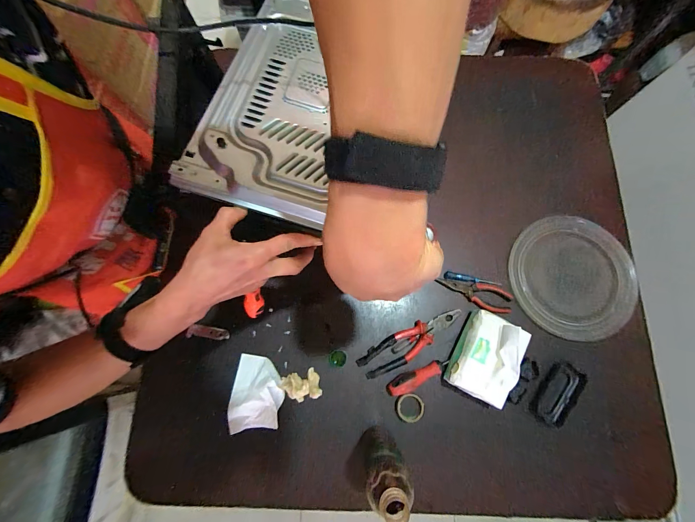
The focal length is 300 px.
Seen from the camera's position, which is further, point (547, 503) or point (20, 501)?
point (20, 501)

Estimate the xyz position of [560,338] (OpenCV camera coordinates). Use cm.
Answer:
(40.7, 14.7, 57.4)

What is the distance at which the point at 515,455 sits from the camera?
1.760ft

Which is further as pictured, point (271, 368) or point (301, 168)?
point (271, 368)

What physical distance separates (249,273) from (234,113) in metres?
0.208

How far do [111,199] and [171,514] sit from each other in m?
1.499

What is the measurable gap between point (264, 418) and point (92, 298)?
0.337m

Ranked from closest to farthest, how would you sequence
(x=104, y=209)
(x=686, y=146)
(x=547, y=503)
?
1. (x=104, y=209)
2. (x=547, y=503)
3. (x=686, y=146)

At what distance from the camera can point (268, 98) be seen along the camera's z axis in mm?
393

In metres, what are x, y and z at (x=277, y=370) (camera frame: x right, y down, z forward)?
(-0.130, 0.202, 0.555)

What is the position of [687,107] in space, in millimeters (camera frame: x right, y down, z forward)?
(999, -450, 881)

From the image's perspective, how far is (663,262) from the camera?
2.924ft

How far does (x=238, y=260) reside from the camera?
1.115 feet

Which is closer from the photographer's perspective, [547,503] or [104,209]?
[104,209]

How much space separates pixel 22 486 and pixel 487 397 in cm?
138.4

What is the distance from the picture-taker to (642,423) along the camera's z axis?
0.550 m

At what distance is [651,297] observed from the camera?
0.896 metres

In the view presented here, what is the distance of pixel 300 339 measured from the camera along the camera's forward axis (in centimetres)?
57.5

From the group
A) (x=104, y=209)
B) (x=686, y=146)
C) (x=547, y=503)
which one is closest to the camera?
(x=104, y=209)

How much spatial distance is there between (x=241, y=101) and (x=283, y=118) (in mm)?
61

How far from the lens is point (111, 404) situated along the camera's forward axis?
1051 millimetres

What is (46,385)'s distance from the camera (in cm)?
30.5

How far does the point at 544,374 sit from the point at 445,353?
0.601 ft
